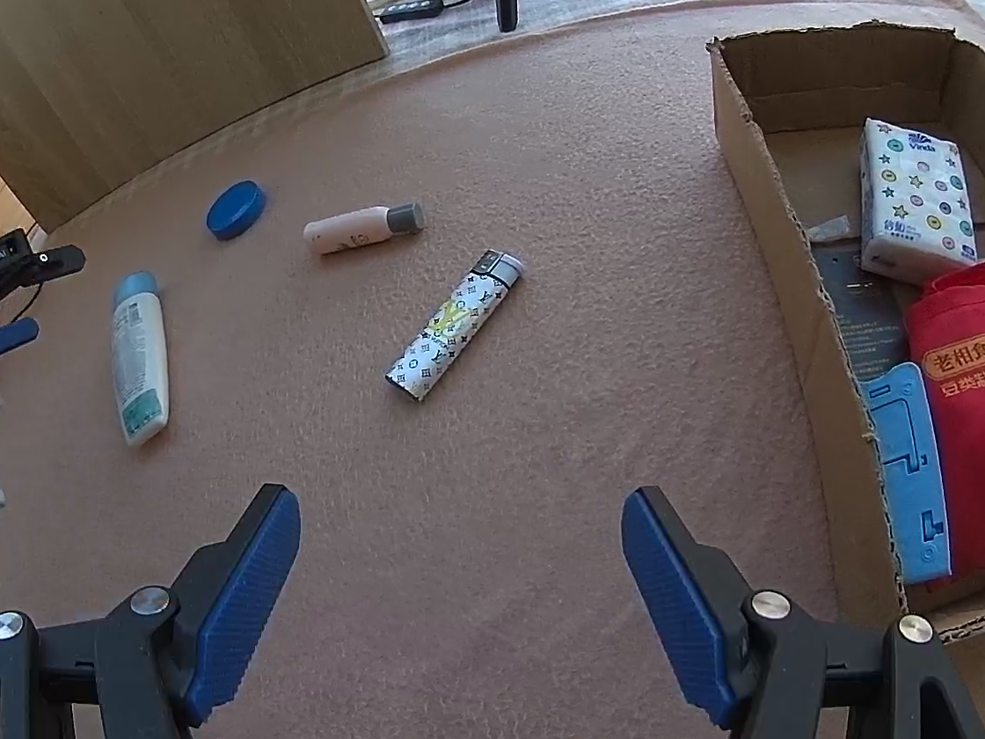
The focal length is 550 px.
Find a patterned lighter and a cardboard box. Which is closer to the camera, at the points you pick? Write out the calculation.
Patterned lighter: at (492, 277), depth ~ 25.6 cm
Cardboard box: at (795, 98), depth ~ 22.4 cm
Depths: 22.4 < 25.6
Closer to the camera: cardboard box
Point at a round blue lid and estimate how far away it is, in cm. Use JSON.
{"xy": [237, 206], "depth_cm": 37.2}
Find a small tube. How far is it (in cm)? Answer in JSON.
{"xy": [369, 225], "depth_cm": 29.9}
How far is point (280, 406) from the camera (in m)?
0.28
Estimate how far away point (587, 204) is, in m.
0.27
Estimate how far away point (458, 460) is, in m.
0.23
